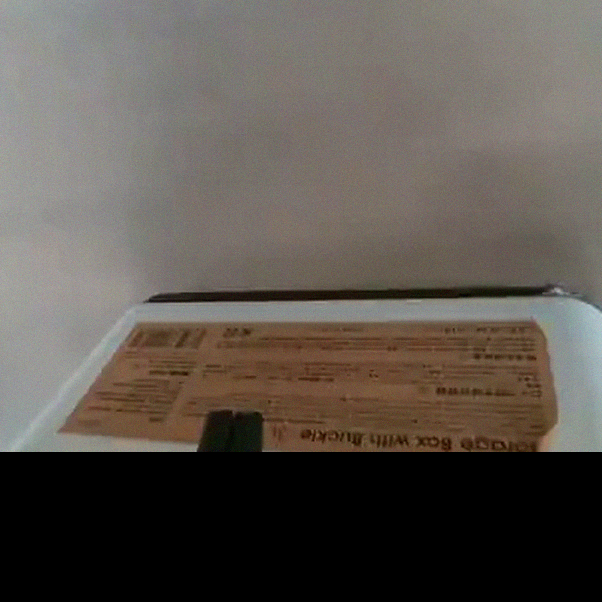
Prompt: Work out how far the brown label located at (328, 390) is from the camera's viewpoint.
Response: 7 in

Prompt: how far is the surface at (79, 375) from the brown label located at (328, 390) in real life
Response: 4 in

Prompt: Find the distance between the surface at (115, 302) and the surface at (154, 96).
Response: 4 in

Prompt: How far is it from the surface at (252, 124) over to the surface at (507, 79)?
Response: 3 in

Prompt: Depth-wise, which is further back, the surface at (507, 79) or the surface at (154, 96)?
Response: the surface at (154, 96)

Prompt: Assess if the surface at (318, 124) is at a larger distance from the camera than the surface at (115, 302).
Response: no

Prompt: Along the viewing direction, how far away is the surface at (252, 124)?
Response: 8 in

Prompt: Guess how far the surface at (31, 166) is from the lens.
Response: 9 in

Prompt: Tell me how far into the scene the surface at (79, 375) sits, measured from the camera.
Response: 8 in

